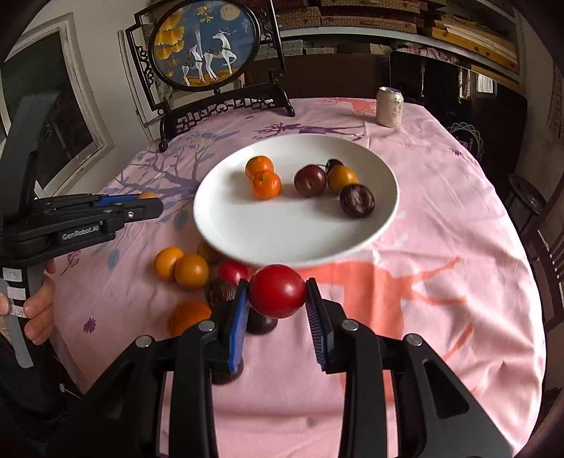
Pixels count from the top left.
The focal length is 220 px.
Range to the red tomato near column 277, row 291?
It's about 0.103 metres away.
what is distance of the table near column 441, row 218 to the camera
I'd say 0.212 metres.
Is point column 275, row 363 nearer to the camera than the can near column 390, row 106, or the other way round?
Closer: point column 275, row 363
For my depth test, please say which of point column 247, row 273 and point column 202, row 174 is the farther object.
Point column 202, row 174 is further.
